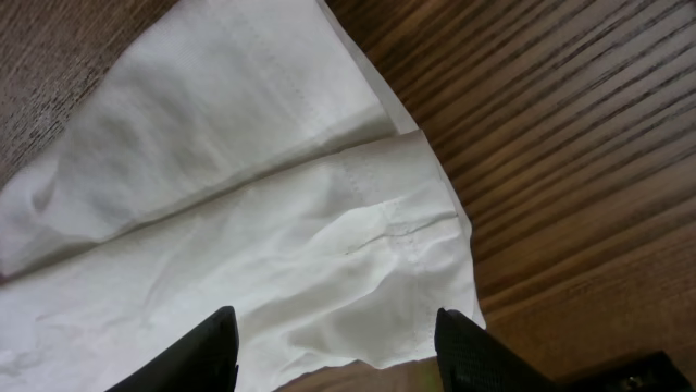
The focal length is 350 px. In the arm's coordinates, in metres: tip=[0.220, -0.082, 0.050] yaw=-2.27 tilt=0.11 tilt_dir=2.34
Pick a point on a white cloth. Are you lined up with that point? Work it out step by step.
White cloth: at (322, 245)
Where the gripper would land: (347, 210)
Offset right in the picture ≈ -0.010 m
Offset up in the picture ≈ -0.019 m
Picture right, in the arm's axes = (cos(yaw), sin(yaw)) = (cos(-2.27), sin(-2.27)) = (-0.644, -0.765)
Picture up, in the arm's axes = (-sin(yaw), cos(yaw)) = (0.765, -0.644)
Move = offset right × picture right + offset up × picture up = -0.010 × (-0.644, -0.765) + (-0.019) × (0.765, -0.644) = (-0.008, 0.020) m
New position = tip + move = (0.220, -0.082) + (-0.008, 0.020) = (0.212, -0.062) m
Distance to move = √((-0.008)² + 0.020²) = 0.022 m
Lined up (within 0.02 m)? 0.022 ≥ 0.02, so no
